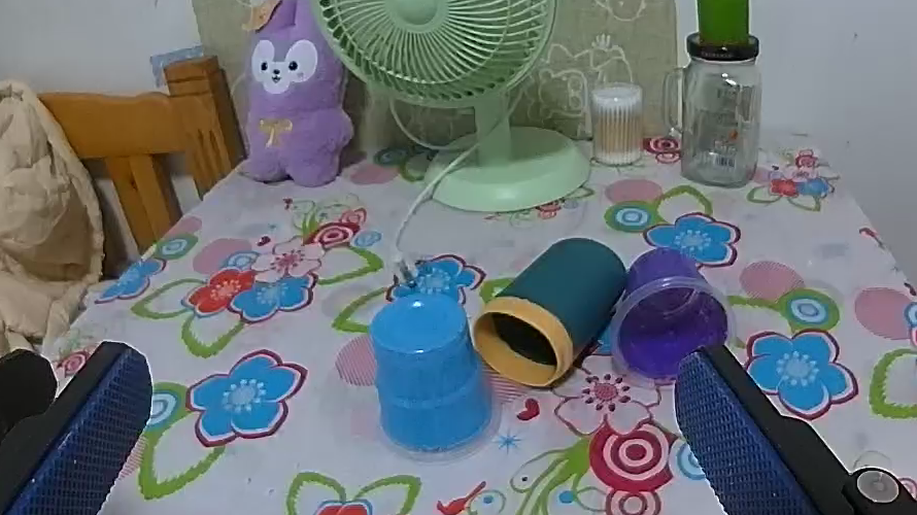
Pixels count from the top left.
Please work out how wide the blue cup at 430,376 is. No need to be exact. Don't use digits.
Answer: Six centimetres
How far away from the viewer does the purple cup at 671,311 sit? No need to be exact. Don't use digits.
Answer: Thirty-seven centimetres
Range to the blue cup at 430,376? No need to be exact. Don't use digits.
Answer: Thirty-two centimetres
